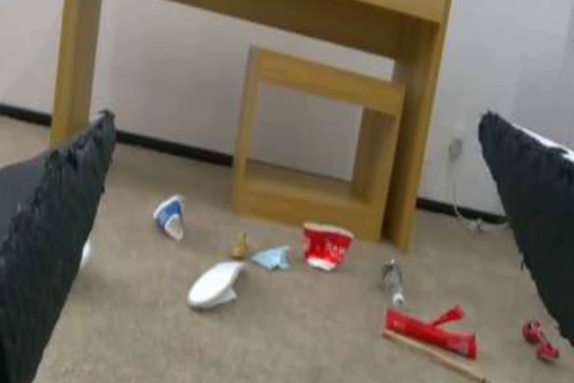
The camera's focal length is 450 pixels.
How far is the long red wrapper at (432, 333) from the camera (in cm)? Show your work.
True size ~ 22.4 cm
Edge pixels: (386, 318), (476, 348)
Size in pixels = sqrt((476 - 386)**2 + (348 - 318)**2) = 95 px
Depth = focal length * true size / size in pixels = 450 * 22.4 / 95 = 106.1 cm
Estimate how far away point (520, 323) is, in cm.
134.0
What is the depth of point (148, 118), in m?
2.16
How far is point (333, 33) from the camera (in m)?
1.91
